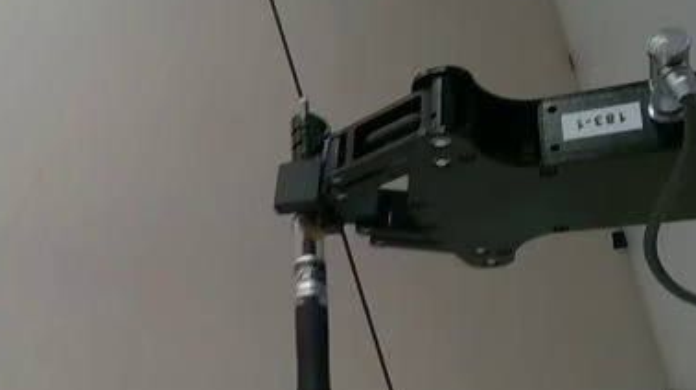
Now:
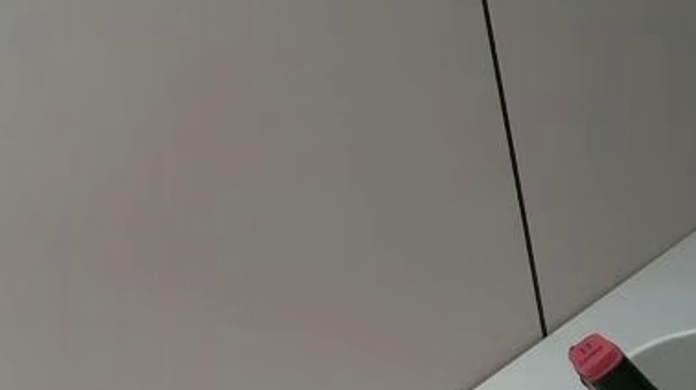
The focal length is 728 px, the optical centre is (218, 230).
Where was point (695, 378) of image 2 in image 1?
out of view
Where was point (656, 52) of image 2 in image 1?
out of view
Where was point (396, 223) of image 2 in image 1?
out of view
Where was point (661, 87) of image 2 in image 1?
out of view
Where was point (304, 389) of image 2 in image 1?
out of view
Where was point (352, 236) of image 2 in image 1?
out of view
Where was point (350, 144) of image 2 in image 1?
out of view
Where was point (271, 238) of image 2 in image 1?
out of view
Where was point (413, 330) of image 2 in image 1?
out of view
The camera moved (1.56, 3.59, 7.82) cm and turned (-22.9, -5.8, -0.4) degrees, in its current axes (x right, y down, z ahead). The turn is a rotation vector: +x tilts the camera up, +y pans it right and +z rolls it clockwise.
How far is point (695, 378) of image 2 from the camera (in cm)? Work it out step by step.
Same point in image 1: out of view, so can't triangulate
Depth ≈ 26.5 cm
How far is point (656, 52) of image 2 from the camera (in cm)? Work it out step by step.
Same point in image 1: out of view, so can't triangulate
Depth ≈ 52.9 cm
